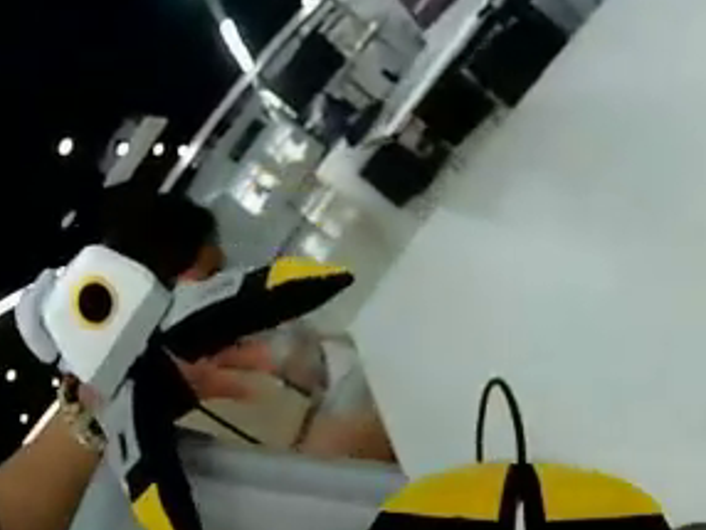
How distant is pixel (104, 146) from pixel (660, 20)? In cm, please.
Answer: 444.1cm.
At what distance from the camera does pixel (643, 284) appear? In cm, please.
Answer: 23.1cm.
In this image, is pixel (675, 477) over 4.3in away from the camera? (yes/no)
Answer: Yes.
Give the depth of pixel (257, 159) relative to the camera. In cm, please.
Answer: 492.3cm.
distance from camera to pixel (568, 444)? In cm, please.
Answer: 21.6cm.
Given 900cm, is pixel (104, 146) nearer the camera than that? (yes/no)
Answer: Yes.
